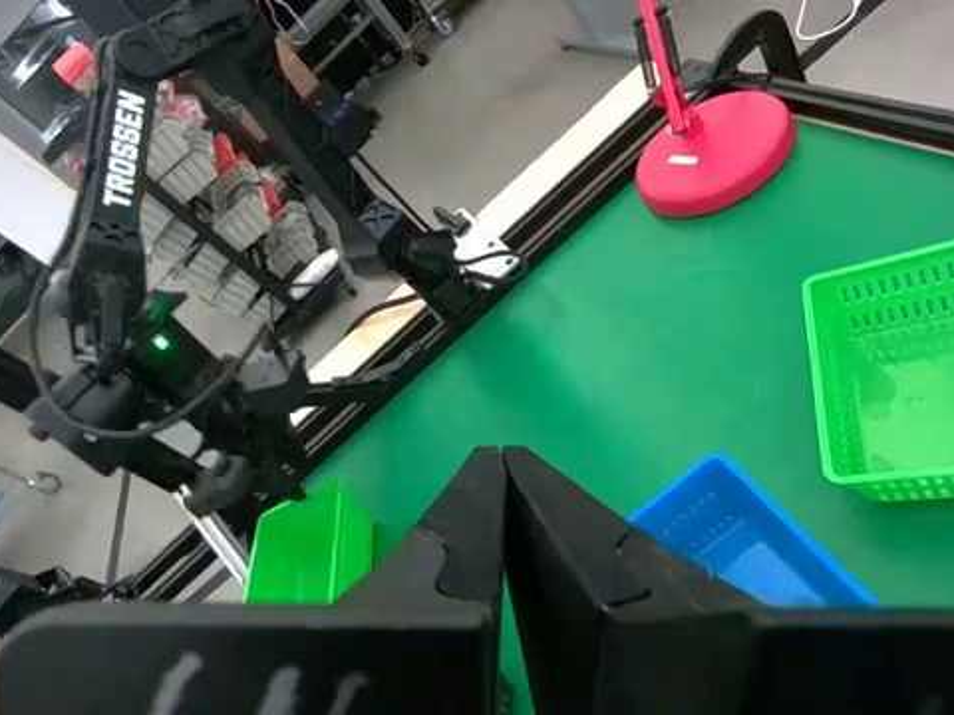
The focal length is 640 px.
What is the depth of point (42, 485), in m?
3.54
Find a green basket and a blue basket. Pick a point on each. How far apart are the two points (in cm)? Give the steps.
Green basket: pixel (939, 340), depth ~ 39.2 cm
Blue basket: pixel (714, 517), depth ~ 39.6 cm
Difference across the image ~ 17.6 cm
Depth difference = 39.6 - 39.2 = 0.4 cm
Distance = sqrt(difference across the image**2 + depth difference**2) = sqrt(17.6**2 + 0.4**2) = 17.6 cm
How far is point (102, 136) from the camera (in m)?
0.48
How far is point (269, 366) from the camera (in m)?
0.54
